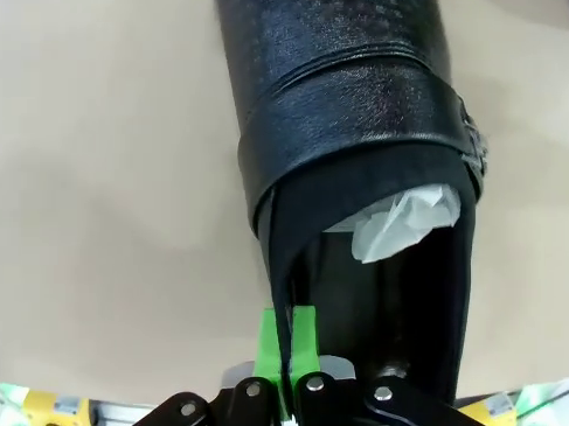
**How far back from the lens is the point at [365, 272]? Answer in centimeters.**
Approx. 17.5 centimeters

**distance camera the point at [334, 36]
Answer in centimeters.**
Approx. 11.1 centimeters

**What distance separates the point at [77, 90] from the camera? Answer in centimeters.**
Approx. 17.7 centimeters

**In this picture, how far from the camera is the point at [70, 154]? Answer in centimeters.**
Approx. 18.9 centimeters

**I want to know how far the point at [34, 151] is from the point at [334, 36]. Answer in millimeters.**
Approx. 160 millimeters

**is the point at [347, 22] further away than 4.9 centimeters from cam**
Yes

